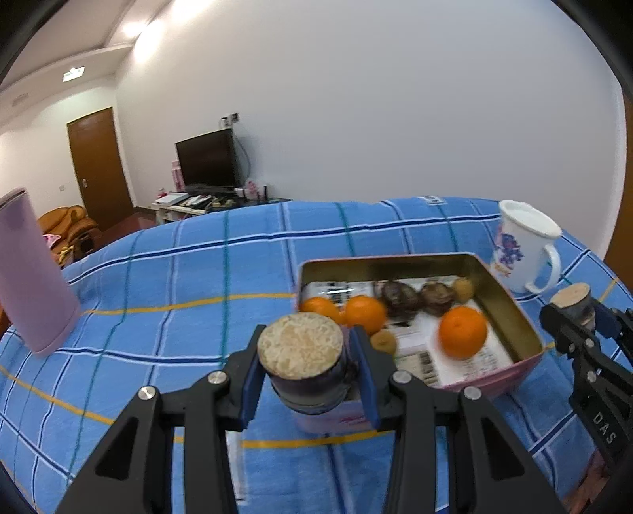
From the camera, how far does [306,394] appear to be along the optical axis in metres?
0.09

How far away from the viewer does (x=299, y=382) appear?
8.1 centimetres

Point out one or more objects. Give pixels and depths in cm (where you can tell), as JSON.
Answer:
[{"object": "tall lilac container", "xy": [32, 273]}, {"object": "pink tin", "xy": [510, 305], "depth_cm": 16.6}, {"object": "blue checked cloth", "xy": [198, 269], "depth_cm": 28.4}, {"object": "white mug", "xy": [522, 249]}]

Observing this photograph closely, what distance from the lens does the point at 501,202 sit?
236mm

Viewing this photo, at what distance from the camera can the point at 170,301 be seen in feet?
0.87

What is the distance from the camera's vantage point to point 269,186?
64.07 inches

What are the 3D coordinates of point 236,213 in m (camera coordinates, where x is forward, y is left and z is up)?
(0.320, 0.102, 0.079)

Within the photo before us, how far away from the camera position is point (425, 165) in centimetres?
102.0

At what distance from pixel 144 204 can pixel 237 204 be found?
281.7cm

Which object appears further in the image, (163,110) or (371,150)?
(163,110)

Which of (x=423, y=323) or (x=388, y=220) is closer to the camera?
(x=423, y=323)

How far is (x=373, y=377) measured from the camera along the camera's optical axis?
80 mm

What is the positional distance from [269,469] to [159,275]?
268 mm

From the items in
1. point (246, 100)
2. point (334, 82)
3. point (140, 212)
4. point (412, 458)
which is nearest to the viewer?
point (412, 458)

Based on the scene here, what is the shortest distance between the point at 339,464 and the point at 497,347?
178 mm

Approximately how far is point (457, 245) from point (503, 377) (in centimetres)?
22.8

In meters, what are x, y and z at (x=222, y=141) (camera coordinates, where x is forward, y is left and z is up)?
(1.449, 0.611, 0.906)

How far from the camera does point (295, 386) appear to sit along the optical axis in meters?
0.08
